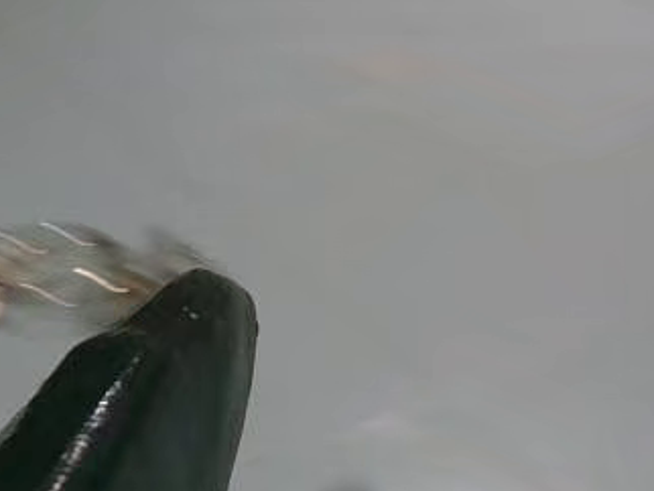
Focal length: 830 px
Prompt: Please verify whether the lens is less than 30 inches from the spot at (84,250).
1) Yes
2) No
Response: 1

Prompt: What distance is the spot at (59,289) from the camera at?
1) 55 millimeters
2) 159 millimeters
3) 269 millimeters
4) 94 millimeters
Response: 3

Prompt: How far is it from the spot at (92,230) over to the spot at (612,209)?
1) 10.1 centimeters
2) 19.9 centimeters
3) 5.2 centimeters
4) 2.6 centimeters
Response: 2

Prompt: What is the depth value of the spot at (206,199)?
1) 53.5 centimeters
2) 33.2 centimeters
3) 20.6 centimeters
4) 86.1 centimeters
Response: 2

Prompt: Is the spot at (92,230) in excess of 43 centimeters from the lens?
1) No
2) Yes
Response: 1

